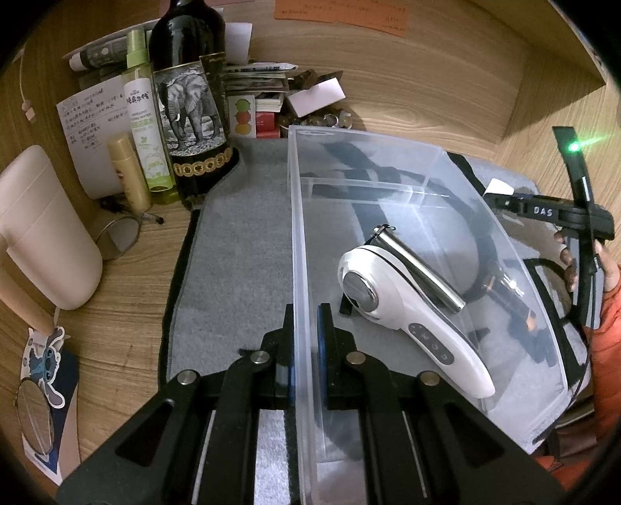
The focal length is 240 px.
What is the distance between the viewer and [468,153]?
1.394ft

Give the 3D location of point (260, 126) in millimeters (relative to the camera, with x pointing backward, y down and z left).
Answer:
(-257, -152, 61)

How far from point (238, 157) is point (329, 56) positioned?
0.750 ft

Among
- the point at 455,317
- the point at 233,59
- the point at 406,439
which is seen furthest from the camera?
the point at 233,59

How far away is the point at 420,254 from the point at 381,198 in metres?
0.078

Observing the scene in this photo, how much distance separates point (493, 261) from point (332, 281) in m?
0.135

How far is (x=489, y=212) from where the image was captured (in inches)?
5.94

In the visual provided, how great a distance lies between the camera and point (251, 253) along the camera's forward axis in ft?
0.649

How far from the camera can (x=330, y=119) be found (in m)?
0.287

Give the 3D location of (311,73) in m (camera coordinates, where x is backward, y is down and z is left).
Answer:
(-0.251, -0.235, -0.002)

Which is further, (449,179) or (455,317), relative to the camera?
(449,179)

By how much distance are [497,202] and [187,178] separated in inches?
13.63

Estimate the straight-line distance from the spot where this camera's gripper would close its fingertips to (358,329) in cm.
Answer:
5.3

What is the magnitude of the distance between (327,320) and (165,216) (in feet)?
0.755

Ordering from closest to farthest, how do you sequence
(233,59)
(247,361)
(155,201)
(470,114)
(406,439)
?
(406,439), (247,361), (233,59), (155,201), (470,114)

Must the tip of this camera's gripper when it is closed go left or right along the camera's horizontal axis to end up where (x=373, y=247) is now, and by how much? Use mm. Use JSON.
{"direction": "right", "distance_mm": 42}

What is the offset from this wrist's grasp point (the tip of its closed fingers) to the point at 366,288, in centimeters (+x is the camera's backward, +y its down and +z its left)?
(-1.4, -1.2, -3.5)

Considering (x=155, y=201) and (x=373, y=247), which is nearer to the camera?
(x=373, y=247)

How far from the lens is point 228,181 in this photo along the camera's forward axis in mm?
225

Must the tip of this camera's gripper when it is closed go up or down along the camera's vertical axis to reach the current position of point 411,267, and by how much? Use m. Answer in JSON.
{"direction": "up", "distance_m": 0.022}

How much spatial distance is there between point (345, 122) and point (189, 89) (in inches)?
8.86

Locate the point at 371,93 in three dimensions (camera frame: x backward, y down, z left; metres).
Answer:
(-0.329, -0.266, -0.104)

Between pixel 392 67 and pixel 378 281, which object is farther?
pixel 392 67

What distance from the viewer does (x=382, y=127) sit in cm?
38.0

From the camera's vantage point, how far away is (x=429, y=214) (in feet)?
0.782

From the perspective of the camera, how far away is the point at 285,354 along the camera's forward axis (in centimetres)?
8.1

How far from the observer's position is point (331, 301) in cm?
17.7
